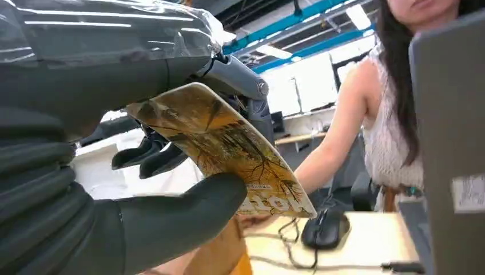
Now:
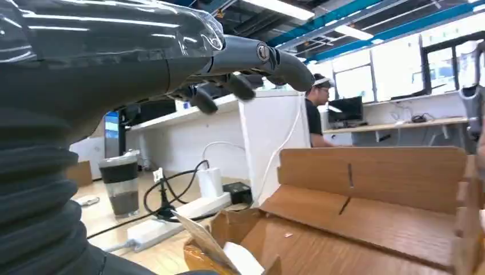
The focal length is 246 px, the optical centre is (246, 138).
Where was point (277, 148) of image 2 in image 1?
[168, 178]
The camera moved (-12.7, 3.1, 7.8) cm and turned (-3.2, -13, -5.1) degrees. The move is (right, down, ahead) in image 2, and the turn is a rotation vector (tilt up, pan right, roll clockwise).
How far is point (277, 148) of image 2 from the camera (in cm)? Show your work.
Match in image 1: (168, 178)
Lens distortion: small
Without the rotation = (168, 178) rotated by (3.2, 13, 5.1) degrees = (224, 158)
Disparity in x = 224 − 277 = -53 px
Pixels from centre = 224 − 246 = -22 px
Depth = (focal length × move right − pixels from centre × move ahead) / disparity = (246 × (-12.7) − (-22) × 7.8) / (-53) = (-3124.2 − (-171.6)) / (-53) = -2952.6 / (-53) = 55.7 cm
